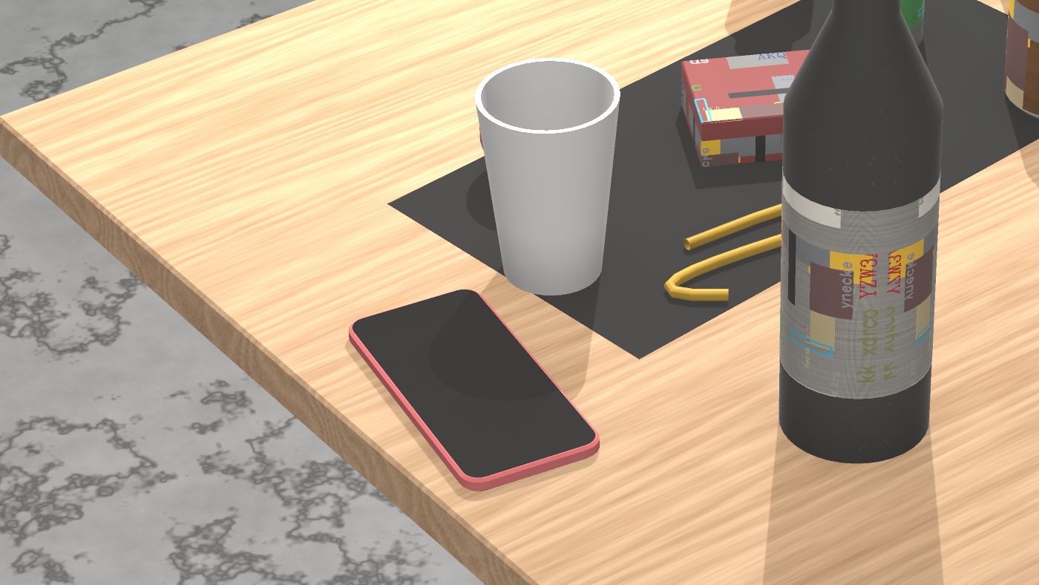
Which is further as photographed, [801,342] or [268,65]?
[268,65]

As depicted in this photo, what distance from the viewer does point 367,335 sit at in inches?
71.24

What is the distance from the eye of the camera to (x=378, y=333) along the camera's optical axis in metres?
1.81

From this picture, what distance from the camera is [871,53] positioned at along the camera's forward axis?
5.266ft

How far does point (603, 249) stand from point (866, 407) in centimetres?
21.7

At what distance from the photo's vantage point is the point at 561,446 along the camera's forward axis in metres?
1.72

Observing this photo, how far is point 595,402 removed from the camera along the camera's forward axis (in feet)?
5.80

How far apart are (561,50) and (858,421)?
0.44 m

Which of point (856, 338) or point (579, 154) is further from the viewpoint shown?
point (579, 154)

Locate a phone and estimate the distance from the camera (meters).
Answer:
[473, 390], 1.766 meters

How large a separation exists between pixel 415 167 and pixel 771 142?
202 millimetres

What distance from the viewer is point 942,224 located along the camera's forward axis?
1.89 metres

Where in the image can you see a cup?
(549,168)

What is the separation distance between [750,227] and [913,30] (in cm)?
21.6

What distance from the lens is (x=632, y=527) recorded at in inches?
66.24

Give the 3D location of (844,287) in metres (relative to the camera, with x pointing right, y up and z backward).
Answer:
(0.156, 0.002, -1.660)

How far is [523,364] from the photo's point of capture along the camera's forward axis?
1784 mm

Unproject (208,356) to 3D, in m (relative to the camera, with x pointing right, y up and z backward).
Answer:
(-0.261, -0.054, -2.896)

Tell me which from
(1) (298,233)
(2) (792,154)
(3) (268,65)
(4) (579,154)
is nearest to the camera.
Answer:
(2) (792,154)
